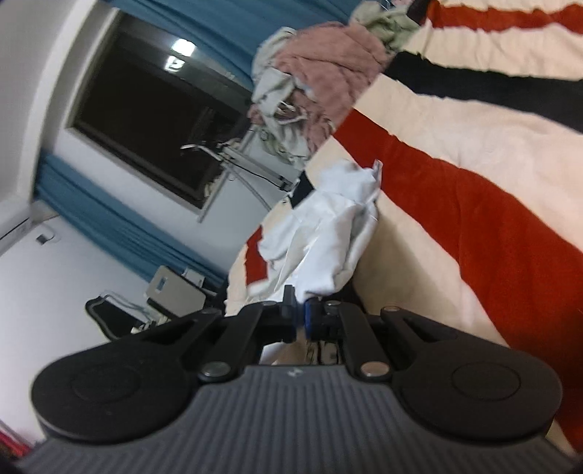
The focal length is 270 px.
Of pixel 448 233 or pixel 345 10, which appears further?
pixel 345 10

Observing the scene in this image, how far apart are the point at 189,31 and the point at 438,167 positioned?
1.765 m

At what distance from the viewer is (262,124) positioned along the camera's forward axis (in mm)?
1377

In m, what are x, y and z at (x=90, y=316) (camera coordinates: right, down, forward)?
(-1.371, 0.556, 1.421)

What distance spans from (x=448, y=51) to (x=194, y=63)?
5.845ft

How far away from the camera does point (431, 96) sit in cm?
38.8

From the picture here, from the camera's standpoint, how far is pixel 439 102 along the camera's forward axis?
0.361 m

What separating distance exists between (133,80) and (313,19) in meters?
1.382

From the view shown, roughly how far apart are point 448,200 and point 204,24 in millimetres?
1798

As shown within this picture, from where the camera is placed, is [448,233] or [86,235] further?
[86,235]

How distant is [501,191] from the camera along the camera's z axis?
0.191m

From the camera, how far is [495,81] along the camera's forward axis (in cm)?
25.0

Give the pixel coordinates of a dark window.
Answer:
(153, 120)

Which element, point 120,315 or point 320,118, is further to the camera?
point 120,315

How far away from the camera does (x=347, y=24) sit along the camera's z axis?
4.268ft

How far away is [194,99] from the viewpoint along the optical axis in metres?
1.693

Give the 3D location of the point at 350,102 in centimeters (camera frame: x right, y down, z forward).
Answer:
(23.5, -54.3, 98.4)

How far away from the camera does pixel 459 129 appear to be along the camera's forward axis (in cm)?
29.2
